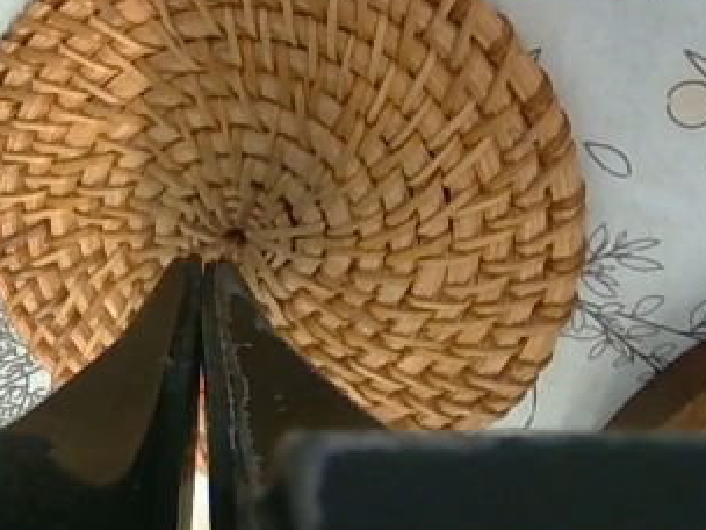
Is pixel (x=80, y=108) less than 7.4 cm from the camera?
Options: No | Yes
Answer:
No
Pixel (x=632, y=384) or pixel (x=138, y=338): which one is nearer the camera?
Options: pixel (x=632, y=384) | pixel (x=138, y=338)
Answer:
pixel (x=138, y=338)
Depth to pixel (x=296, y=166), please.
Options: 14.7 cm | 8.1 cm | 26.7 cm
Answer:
14.7 cm
